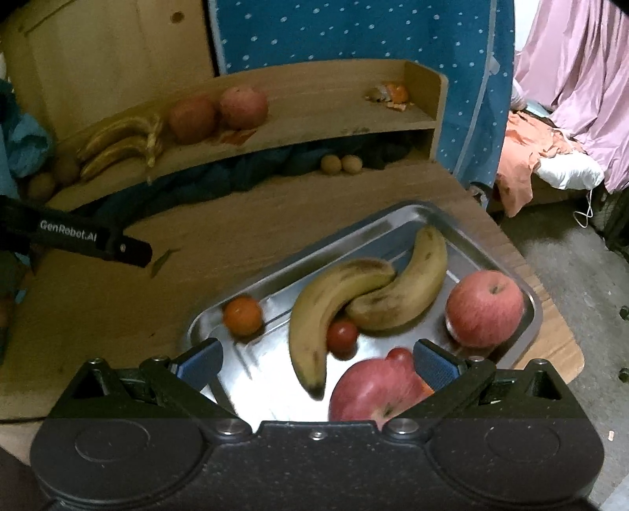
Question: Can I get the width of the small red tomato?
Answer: 0.024 meters

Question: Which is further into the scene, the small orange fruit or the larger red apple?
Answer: the small orange fruit

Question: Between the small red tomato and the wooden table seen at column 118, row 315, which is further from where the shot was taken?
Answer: the wooden table

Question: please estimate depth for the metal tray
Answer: 0.313 meters

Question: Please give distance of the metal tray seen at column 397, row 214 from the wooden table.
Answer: 0.325 meters

